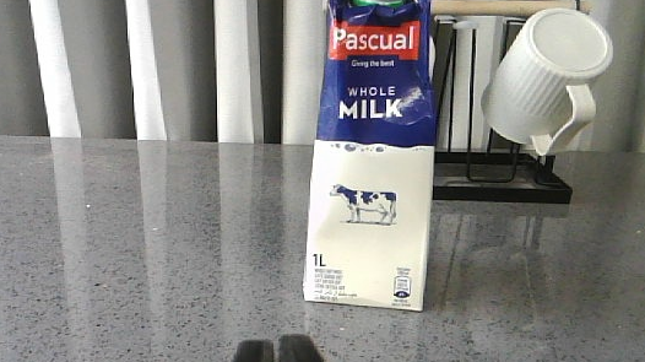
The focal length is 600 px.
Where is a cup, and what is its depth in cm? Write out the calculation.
Location: (537, 101)
Opposite edges: (506, 54), (594, 103)
Apparent size = √((594 - 506)² + (103 - 54)²) = 101 px
Real size ≈ 8.4 cm
Depth = focal length × real size / apparent size = 600 × 8.4 / 101 = 49.9 cm
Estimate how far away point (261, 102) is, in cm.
75.9
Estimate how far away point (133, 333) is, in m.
0.355
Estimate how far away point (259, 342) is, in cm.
10.9
